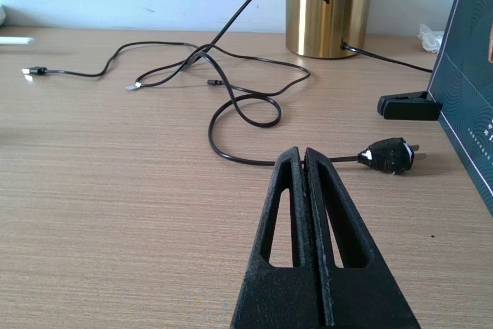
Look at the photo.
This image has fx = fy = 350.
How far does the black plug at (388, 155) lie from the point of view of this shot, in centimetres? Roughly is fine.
29 cm

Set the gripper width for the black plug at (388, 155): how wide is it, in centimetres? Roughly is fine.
3 cm

